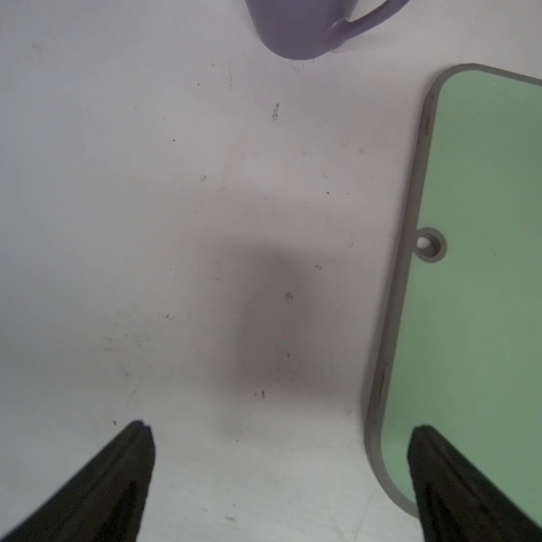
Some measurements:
After going 7 cm forward, am I still short of the purple mug? Answer: yep
Tell me the sideways offset of the purple mug relative to the end effector. I need it in cm. No need to be exact. Answer: Approximately 1 cm to the right.
What vertical correction in the tool frame aligns the tool tip with the purple mug? I need it in cm. No need to be exact. Answer: Approximately 12 cm up.
